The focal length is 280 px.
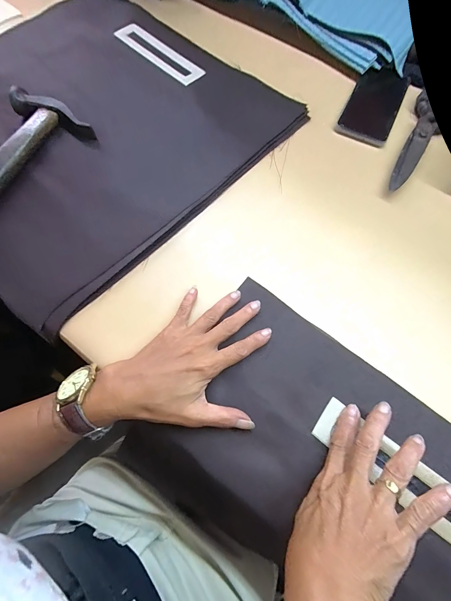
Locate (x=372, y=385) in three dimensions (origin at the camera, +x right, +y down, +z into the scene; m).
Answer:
(0.144, 0.084, 0.277)

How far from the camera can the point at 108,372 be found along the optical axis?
24.5 cm

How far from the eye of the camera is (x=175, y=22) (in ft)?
1.619

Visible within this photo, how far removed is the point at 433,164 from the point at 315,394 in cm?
34.0

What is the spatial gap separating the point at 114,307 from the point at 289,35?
0.506 m

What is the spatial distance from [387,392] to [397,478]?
87 mm

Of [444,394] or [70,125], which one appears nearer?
[444,394]

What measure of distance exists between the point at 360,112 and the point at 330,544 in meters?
0.495

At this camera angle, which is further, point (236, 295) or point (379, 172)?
point (379, 172)

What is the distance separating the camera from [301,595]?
16.9 cm

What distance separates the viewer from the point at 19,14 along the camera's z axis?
0.455 meters

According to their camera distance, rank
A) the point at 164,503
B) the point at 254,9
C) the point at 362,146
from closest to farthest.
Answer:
the point at 164,503 → the point at 362,146 → the point at 254,9

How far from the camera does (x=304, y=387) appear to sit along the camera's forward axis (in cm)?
27.5

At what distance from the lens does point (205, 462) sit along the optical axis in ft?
0.830

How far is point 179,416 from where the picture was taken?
0.787 feet

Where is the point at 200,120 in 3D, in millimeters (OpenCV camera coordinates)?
(-39, -288, 449)

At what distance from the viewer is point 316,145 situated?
1.280ft

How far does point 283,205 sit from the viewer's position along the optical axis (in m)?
0.367

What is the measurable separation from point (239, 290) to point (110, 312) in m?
0.143

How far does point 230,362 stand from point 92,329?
6.03 inches

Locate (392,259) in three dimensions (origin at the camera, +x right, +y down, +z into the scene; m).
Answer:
(0.211, -0.051, 0.356)

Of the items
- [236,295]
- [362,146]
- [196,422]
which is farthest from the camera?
[362,146]

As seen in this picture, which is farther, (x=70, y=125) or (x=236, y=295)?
(x=70, y=125)
